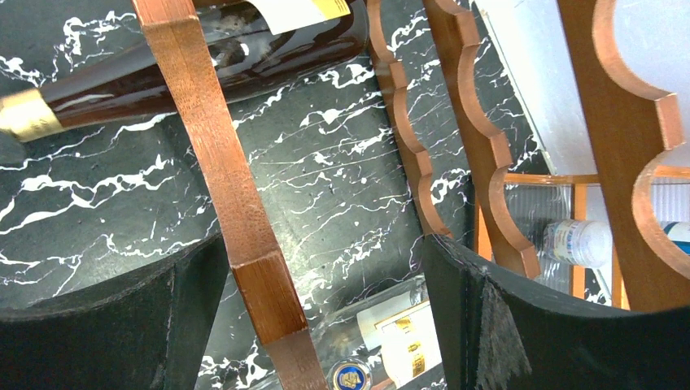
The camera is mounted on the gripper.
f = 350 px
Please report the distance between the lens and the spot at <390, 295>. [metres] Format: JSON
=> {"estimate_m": 0.381}
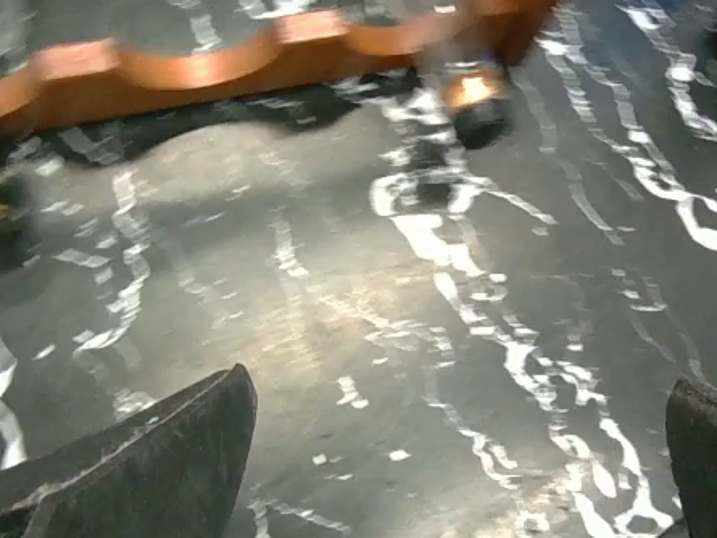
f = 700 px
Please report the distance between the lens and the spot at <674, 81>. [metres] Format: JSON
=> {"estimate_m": 0.392}
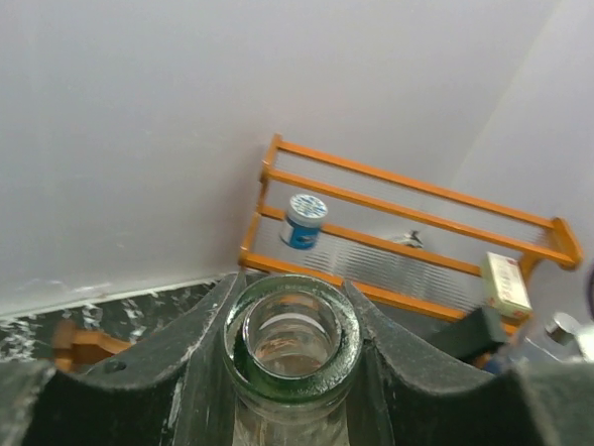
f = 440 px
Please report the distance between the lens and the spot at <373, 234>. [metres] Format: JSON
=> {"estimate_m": 0.825}
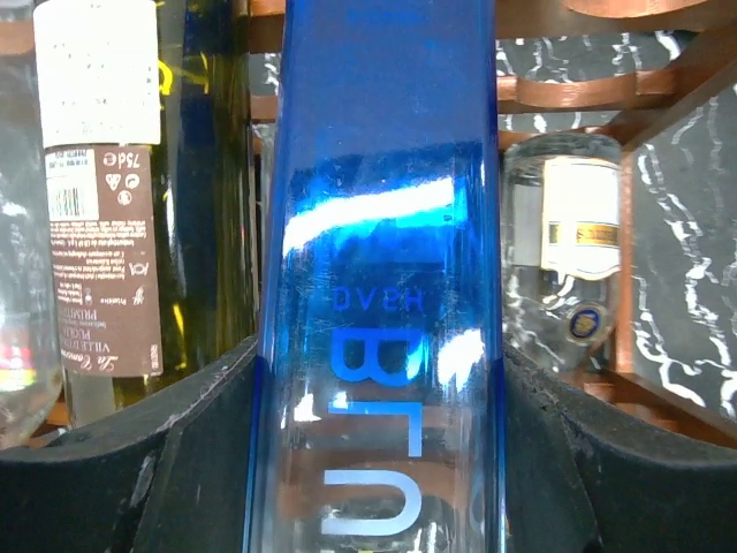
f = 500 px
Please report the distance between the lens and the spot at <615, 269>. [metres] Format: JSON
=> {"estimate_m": 0.356}
